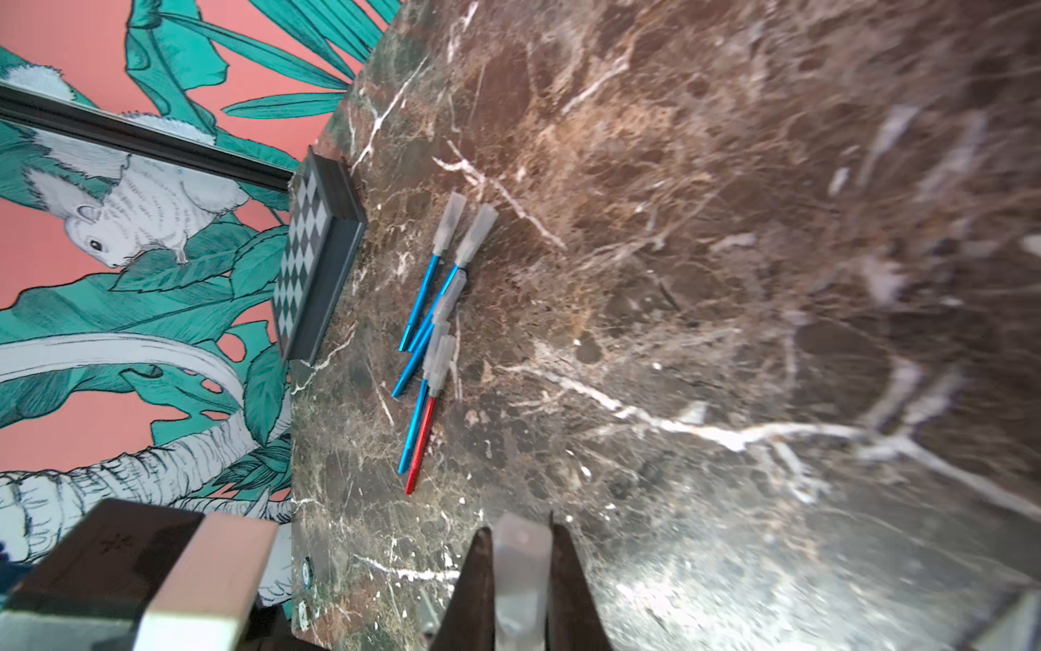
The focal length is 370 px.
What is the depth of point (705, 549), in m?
0.154
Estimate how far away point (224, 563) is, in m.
0.101
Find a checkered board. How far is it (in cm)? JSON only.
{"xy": [327, 227], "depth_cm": 39.2}
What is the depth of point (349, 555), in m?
0.423
